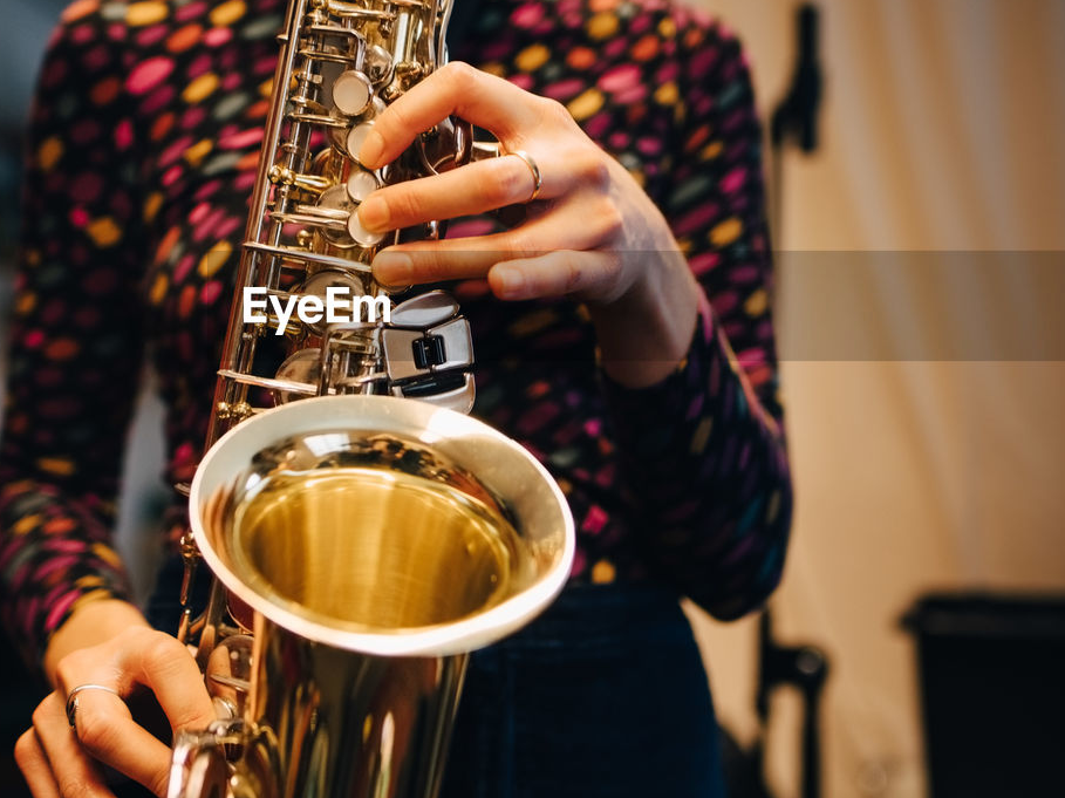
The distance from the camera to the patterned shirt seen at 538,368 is 70.0 centimetres.
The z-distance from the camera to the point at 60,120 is 79.0 centimetres.
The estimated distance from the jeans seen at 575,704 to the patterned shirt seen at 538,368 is 18.3 centimetres.
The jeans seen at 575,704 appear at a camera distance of 66.6 centimetres.
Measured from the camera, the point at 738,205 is 73.7 centimetres away.
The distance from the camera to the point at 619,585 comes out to 69.7 centimetres.
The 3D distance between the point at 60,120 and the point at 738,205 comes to 42.7 centimetres.
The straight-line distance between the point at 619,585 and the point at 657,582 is 2.9 centimetres.
